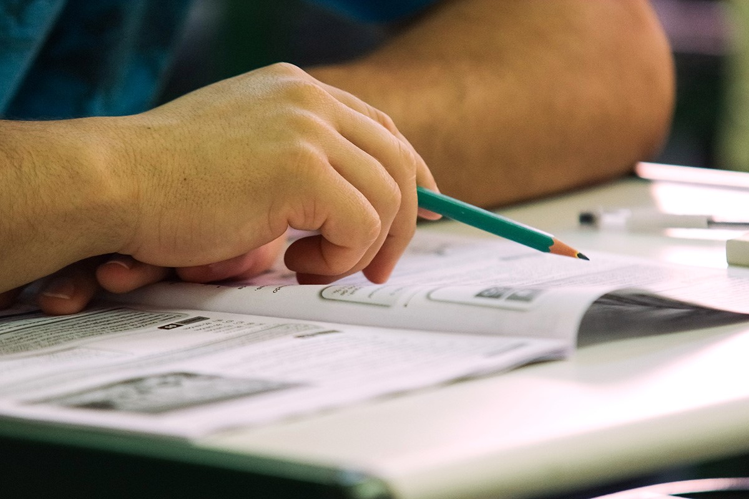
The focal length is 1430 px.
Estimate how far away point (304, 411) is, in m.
0.38
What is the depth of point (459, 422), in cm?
37.9
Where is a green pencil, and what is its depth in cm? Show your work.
Position in the image: (493, 224)
Opposite edges: (418, 195), (587, 258)
Apparent size = √((587 − 418)² + (258 − 195)²) = 180 px
True size ≈ 6.9 cm
Distance from the camera = focal length × true size ÷ apparent size = 1430 × 6.9 ÷ 180 = 54.8 cm
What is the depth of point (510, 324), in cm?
45.4
